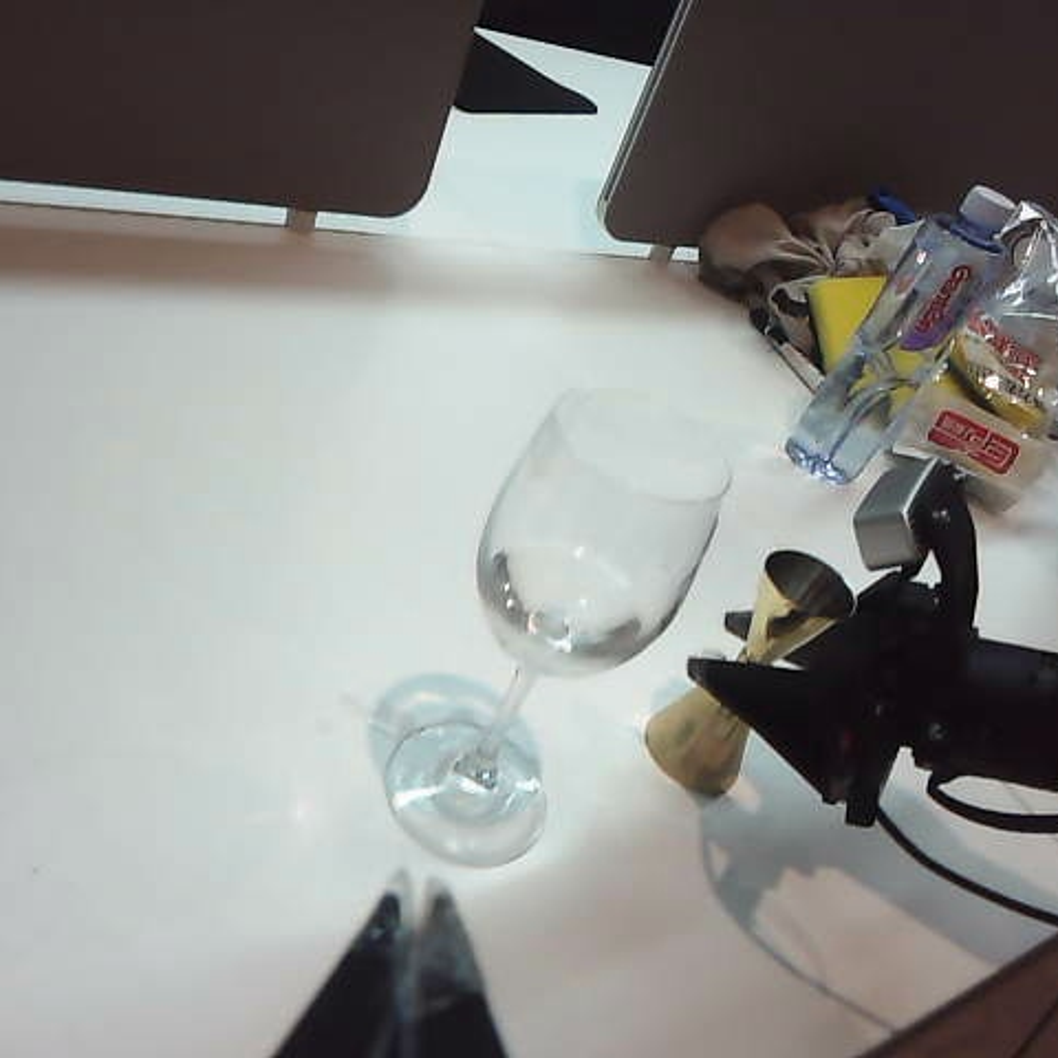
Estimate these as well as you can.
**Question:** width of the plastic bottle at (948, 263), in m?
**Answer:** 0.063 metres

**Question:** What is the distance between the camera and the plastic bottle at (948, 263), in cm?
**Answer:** 68.7 centimetres

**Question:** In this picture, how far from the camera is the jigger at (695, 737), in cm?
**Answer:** 49.1 centimetres

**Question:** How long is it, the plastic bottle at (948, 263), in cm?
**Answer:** 23.3 centimetres

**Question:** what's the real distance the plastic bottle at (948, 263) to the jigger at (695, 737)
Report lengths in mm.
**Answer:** 404 millimetres

